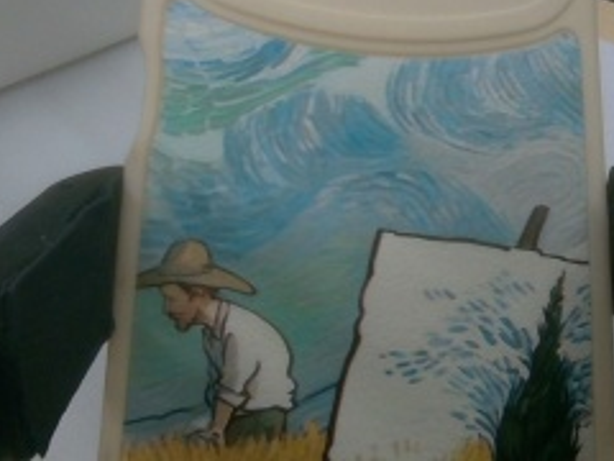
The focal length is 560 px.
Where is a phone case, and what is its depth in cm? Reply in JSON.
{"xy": [364, 306], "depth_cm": 7.1}
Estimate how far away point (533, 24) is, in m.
0.082
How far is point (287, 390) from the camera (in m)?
0.069
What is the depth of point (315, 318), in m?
0.070
